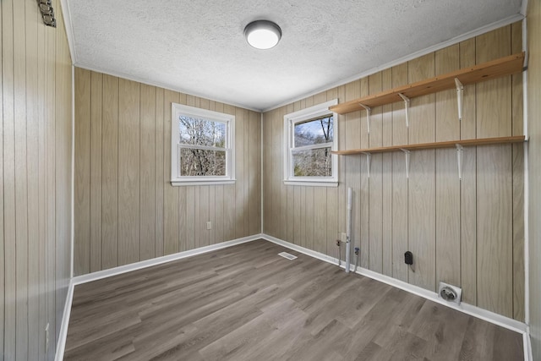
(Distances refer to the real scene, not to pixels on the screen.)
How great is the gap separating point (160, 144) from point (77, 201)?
3.73ft

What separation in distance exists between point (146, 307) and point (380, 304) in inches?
86.2

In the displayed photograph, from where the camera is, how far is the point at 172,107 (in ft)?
10.3

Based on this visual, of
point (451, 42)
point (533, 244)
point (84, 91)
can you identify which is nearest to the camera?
point (533, 244)

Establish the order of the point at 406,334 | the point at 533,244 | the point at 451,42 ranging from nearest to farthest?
the point at 533,244, the point at 406,334, the point at 451,42

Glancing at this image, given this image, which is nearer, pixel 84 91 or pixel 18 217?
pixel 18 217

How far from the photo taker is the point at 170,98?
3.13 meters

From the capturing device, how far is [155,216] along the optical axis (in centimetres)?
301

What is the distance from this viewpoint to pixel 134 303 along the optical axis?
82.4 inches

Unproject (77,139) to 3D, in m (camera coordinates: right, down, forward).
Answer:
(-2.16, -0.45, 2.46)

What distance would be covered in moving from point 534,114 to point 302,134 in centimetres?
251

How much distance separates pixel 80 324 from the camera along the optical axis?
1.80m

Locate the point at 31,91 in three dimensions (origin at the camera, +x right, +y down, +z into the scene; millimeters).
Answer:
(-1030, -383, 948)

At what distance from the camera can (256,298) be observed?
2.19 metres

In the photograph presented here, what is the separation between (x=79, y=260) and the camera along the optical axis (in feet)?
8.12

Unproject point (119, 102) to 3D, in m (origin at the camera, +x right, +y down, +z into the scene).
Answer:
(-1.87, -0.96, 2.72)

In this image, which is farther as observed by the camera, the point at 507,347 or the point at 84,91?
the point at 84,91

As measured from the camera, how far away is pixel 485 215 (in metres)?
1.88

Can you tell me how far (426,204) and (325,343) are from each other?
1625mm

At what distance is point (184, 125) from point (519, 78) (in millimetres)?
3626

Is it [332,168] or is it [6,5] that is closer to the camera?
[6,5]

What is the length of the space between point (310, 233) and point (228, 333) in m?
1.94

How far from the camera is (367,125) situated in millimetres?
2668
